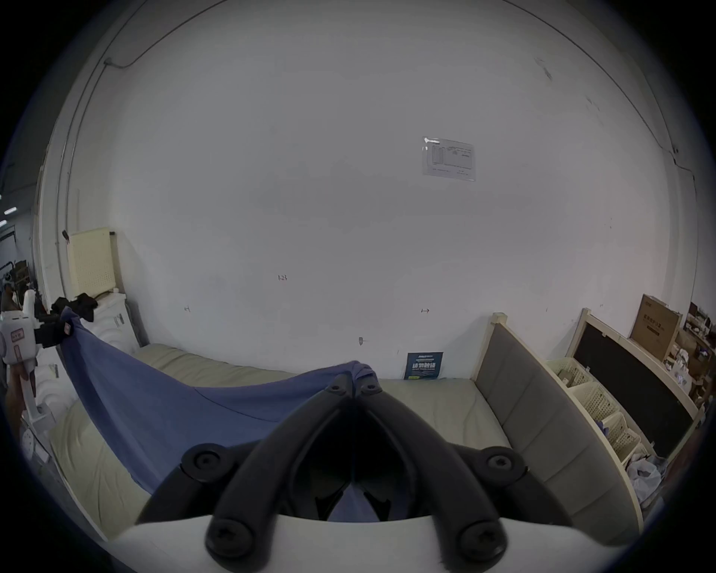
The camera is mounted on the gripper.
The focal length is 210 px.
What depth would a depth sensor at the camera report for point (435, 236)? 780 millimeters.
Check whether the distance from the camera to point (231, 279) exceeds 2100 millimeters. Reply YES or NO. NO.
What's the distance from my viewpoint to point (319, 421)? 68 millimeters.
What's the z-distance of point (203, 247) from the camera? 833 millimeters.
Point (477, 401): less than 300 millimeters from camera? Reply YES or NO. NO.
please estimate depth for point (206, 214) 785 millimeters.
